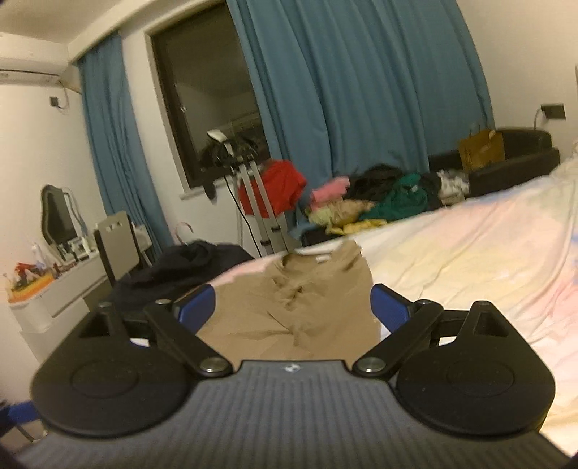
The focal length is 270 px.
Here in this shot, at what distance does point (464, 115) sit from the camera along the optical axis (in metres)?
1.481

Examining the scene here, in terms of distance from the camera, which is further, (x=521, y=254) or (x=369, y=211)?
(x=369, y=211)

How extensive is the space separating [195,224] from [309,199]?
88.9 cm

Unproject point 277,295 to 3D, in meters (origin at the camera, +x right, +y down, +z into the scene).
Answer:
(-0.032, 0.144, 0.515)

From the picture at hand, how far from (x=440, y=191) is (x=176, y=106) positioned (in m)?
1.895

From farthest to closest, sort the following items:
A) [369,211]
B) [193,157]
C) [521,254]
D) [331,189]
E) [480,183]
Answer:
1. [193,157]
2. [331,189]
3. [369,211]
4. [480,183]
5. [521,254]

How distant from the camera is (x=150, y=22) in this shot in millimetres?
1445

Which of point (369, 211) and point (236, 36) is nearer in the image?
point (369, 211)

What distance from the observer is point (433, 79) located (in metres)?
1.428

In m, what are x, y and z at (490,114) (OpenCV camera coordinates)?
(1.425, -0.784, 1.439)

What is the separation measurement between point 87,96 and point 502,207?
2.639 m

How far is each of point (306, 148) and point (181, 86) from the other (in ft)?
3.710

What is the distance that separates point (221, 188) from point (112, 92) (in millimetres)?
1209

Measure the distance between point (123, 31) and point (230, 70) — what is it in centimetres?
109.5

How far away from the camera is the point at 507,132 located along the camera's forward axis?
1160 millimetres

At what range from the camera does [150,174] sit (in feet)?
5.978

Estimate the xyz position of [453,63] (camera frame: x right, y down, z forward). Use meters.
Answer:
(1.102, -1.101, 1.364)

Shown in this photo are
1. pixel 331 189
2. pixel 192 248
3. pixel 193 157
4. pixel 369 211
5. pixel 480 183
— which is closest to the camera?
pixel 192 248

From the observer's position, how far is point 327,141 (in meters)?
1.572

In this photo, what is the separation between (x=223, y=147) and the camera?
3.805 ft

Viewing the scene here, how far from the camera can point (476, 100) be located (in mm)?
1430

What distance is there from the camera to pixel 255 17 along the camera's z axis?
136.3cm

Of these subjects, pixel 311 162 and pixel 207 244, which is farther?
pixel 311 162
